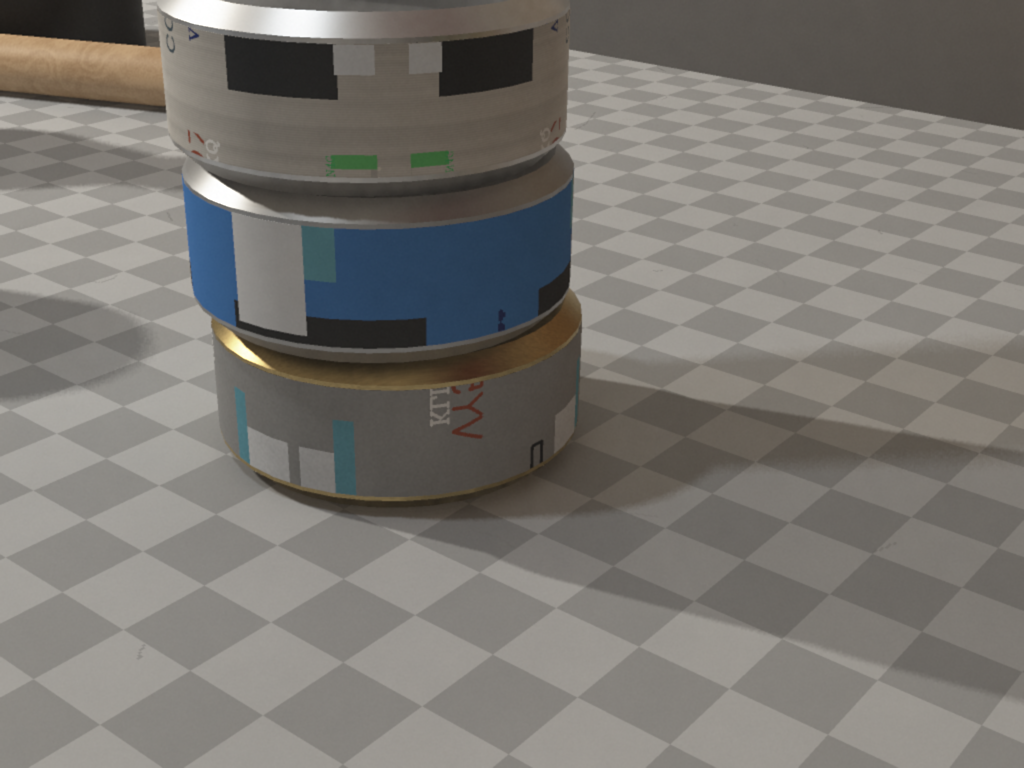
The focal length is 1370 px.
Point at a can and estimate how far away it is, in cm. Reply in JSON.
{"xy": [365, 91], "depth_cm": 25.1}
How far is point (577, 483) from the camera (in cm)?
30.6
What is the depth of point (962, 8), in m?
3.057
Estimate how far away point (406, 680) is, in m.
0.242
